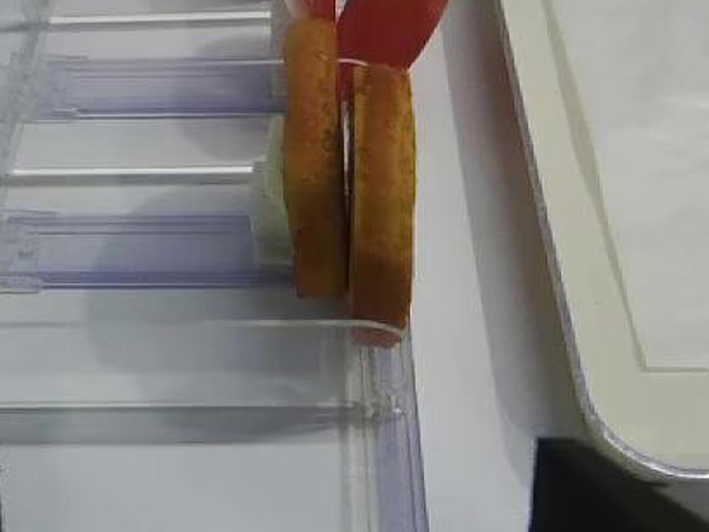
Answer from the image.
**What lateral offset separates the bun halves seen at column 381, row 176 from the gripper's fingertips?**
In the left-right direction, the bun halves seen at column 381, row 176 is displaced from the claw by 0.035 meters right.

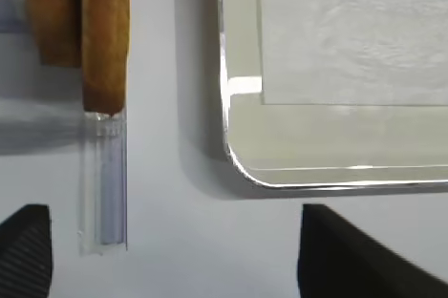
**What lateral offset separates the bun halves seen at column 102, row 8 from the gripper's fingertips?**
In the left-right direction, the bun halves seen at column 102, row 8 is displaced from the claw by 0.027 meters left.

